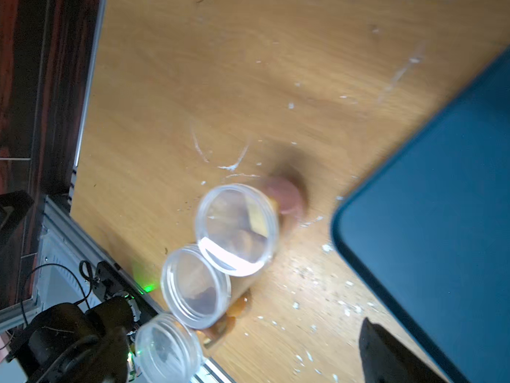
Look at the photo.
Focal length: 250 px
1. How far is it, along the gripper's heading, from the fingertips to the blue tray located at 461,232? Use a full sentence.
The forward distance from the fingertips along the approach axis to the blue tray located at 461,232 is 11.5 cm.
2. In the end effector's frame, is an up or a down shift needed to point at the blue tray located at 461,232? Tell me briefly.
You'd move down.
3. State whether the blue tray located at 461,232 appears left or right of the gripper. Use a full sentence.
With respect to the fingers, the blue tray located at 461,232 is located on the right.
